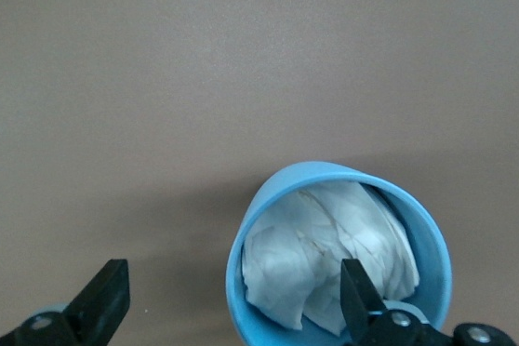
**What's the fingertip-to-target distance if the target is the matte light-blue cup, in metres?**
0.031 m

